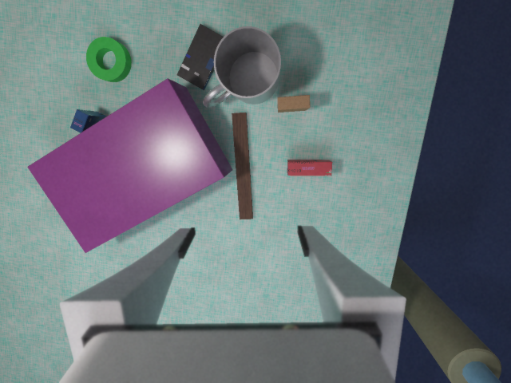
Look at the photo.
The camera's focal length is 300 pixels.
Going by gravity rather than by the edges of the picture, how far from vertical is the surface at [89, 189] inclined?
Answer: 90°.
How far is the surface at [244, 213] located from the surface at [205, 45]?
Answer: 27.3 centimetres.
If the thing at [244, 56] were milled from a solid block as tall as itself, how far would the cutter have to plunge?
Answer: 10.2 centimetres.
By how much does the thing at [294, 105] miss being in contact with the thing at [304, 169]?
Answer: 7.6 centimetres.
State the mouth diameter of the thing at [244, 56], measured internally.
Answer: 7.9 centimetres.
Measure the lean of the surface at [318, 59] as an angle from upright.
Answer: 90°.
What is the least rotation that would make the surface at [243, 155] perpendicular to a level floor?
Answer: 90°.
